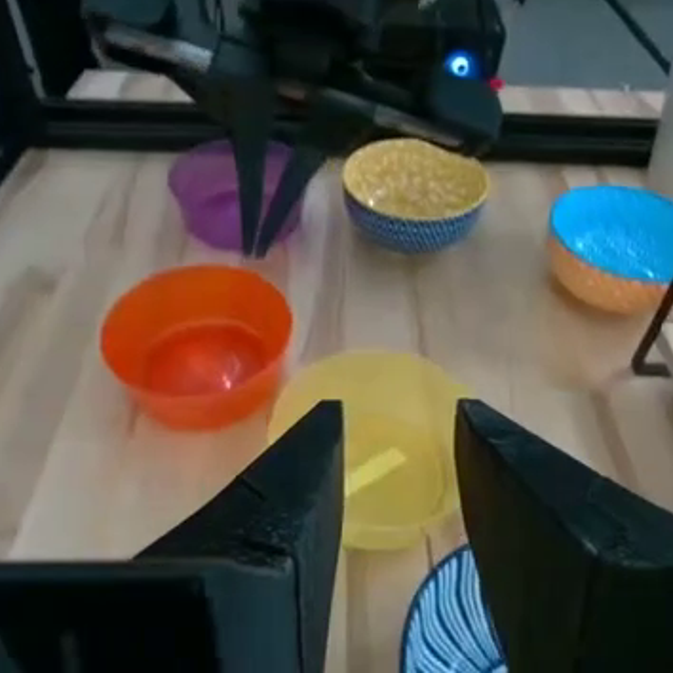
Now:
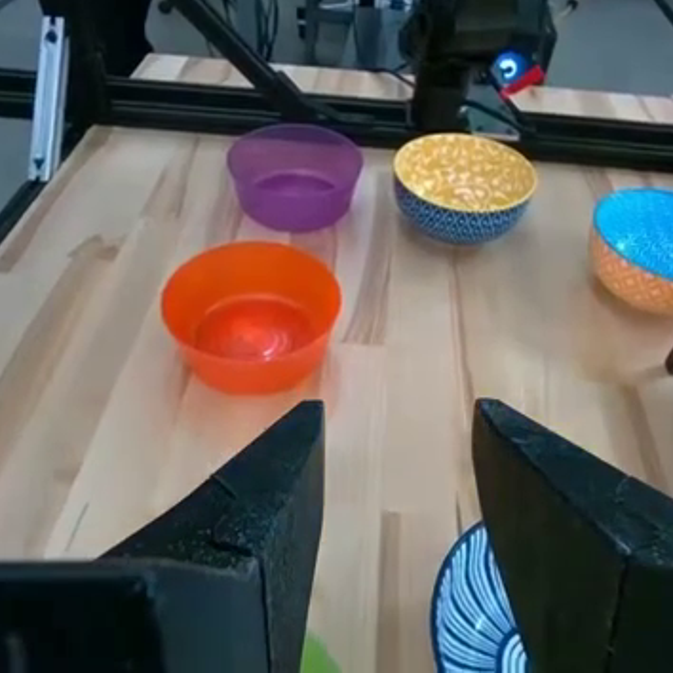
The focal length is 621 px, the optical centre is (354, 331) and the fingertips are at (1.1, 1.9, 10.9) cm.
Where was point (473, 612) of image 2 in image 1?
[448, 650]
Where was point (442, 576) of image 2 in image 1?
[410, 619]
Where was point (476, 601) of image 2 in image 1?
[450, 639]
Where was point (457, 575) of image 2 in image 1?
[426, 613]
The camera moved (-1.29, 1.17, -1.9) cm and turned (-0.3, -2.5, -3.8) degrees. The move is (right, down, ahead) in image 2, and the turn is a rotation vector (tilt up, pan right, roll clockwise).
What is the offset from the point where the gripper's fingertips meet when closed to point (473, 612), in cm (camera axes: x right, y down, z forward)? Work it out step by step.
Same point in image 1: (448, 650)
Lens distortion: small
With the camera's turn undone = (448, 650) rotated by (0.3, 2.5, 3.8) degrees = (454, 655)
Shift in y = 655 − 612 = 43 px
Pixels from centre = 655 − 331 = 324 px
Depth = (focal length × move down − pixels from centre × move ahead) ÷ shift = (621 × 1.17 − 324 × (-1.9)) ÷ 43 = (726.57 − (-615.6)) ÷ 43 = 1342.17 ÷ 43 = 31.2 cm
Right of the camera = (x − centre x) × depth ÷ focal length = (473 − 354) × 31.2 ÷ 621 = 6.0 cm
Down from the camera = (y − centre y) × depth ÷ focal length = (612 − 331) × 31.2 ÷ 621 = 14.1 cm
Offset = (right, down, depth) − fingertips = (6.0, 14.1, 31.2) − (1.1, 1.9, 10.9) = (4.9, 12.2, 20.3) cm
Between the fingers? no
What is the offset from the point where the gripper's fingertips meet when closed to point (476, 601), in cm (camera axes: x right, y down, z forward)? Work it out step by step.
Same point in image 1: (450, 639)
Lens distortion: small
With the camera's turn undone = (450, 639) rotated by (0.3, 2.5, 3.8) degrees = (457, 644)
Shift in y = 644 − 601 = 43 px
Pixels from centre = 644 − 331 = 313 px
Depth = (focal length × move down − pixels from centre × move ahead) ÷ shift = (621 × 1.17 − 313 × (-1.9)) ÷ 43 = (726.57 − (-594.7)) ÷ 43 = 1321.27 ÷ 43 = 30.7 cm
Right of the camera ≈ 6.1 cm
Down from the camera ≈ 13.5 cm
Offset = (right, down, depth) − fingertips = (6.1, 13.5, 30.7) − (1.1, 1.9, 10.9) = (5.0, 11.6, 19.8) cm
Between the fingers? no
